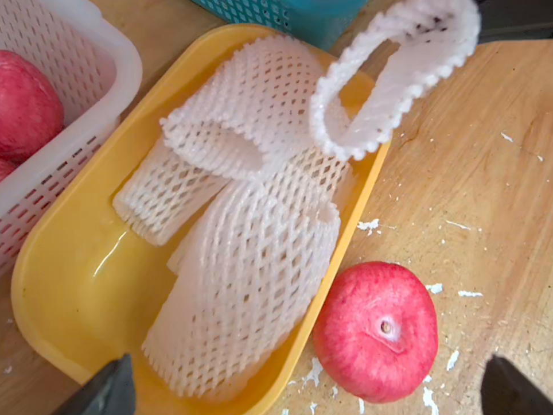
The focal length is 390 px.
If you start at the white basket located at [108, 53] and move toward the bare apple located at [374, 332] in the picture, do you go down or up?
down
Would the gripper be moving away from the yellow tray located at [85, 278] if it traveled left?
no
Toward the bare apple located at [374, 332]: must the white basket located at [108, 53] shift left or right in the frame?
right
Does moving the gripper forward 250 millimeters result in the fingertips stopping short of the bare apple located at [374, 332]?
no
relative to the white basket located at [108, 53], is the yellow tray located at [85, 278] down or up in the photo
down
